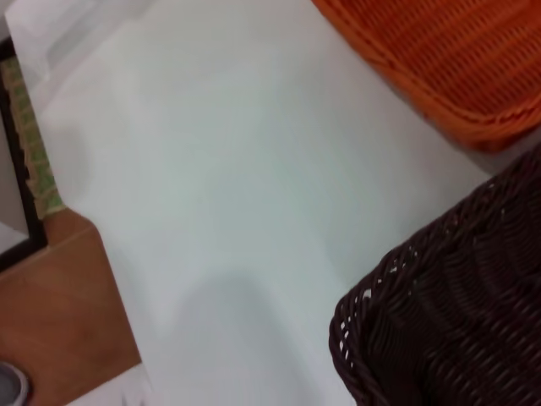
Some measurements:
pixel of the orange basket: (456, 58)
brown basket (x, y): (456, 321)
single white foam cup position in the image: no single white foam cup in view
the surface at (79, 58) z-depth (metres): 0.559
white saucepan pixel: not in the image
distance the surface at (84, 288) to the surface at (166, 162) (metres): 0.963
